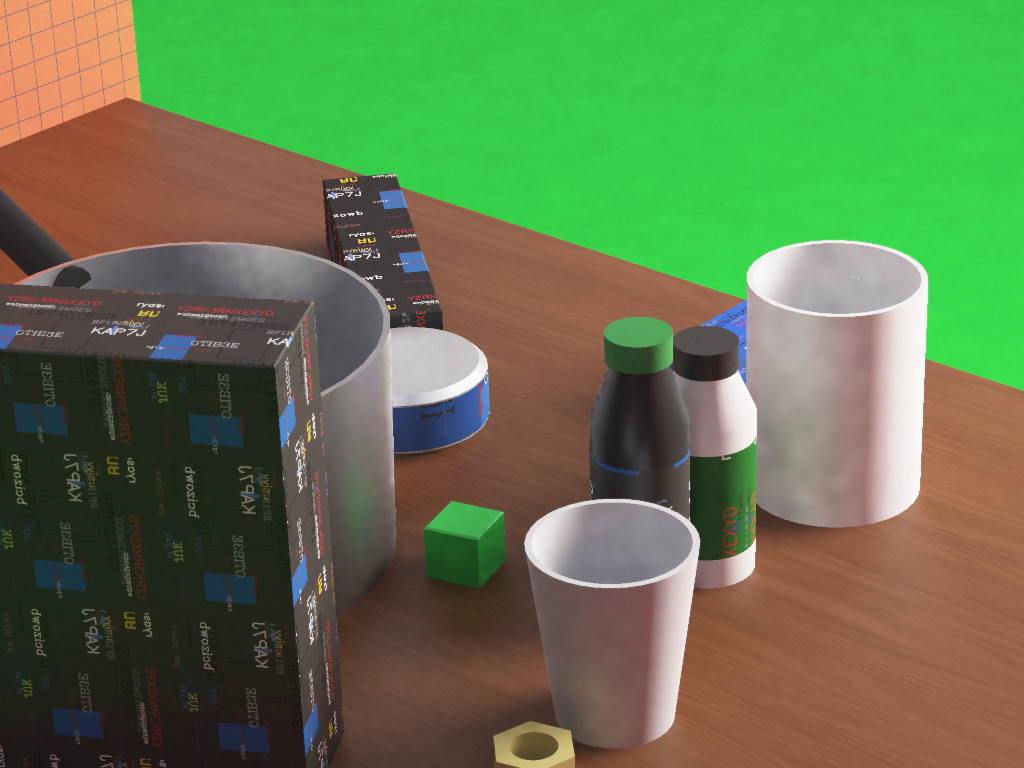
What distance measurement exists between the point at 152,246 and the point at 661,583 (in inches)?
14.34

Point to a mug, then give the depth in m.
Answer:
[837,380], 1.301 m

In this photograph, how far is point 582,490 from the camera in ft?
4.515

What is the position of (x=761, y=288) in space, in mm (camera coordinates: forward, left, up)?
(1348, -120, 46)

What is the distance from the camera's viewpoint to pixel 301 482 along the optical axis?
1.100m

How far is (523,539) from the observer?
1.336 meters

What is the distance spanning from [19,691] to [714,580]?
1.079 feet

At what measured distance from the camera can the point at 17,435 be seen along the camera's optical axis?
3.572 ft

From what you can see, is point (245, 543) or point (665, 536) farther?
point (665, 536)

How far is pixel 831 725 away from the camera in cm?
119.0

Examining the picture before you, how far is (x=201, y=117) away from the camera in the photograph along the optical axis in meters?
4.196

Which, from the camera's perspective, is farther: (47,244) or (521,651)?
(47,244)

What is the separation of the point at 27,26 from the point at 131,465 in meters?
0.765

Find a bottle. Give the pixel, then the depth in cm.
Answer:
(719, 453), 125.9 cm

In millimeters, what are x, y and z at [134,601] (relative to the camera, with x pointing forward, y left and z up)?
(1114, 150, -86)

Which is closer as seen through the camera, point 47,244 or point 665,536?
point 665,536

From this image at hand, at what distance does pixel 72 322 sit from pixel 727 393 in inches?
12.39

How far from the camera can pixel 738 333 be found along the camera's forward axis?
4.791ft

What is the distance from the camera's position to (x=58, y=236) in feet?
5.476
